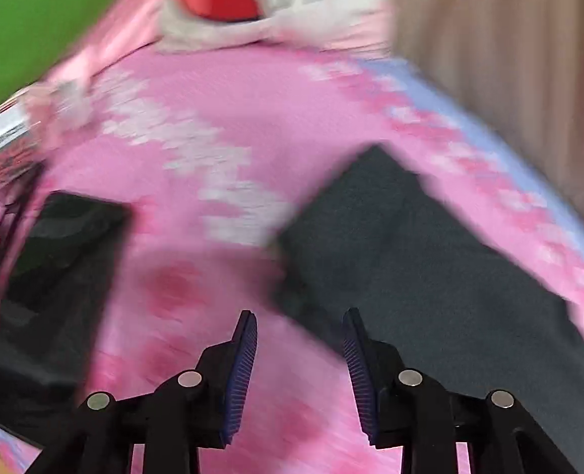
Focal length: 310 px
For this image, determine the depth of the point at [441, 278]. About 8.8 inches
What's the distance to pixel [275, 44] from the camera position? About 14.7 inches
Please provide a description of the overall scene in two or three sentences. The photo looks down at a pink floral fabric surface on which a crumpled dark grey or black cloth is lying. Another dark item rests at the left, with partly visible colourful objects along the upper left edge. Two black gripper jaws with metal screws extend into the view from the bottom.
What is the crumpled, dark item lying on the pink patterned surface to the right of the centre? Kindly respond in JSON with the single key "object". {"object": "piece of dark cloth or clothing"}
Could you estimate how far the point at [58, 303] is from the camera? About 5.7 inches
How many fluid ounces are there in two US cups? 16 fluid ounces
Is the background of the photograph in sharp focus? No, the background appears noticeably blurred.
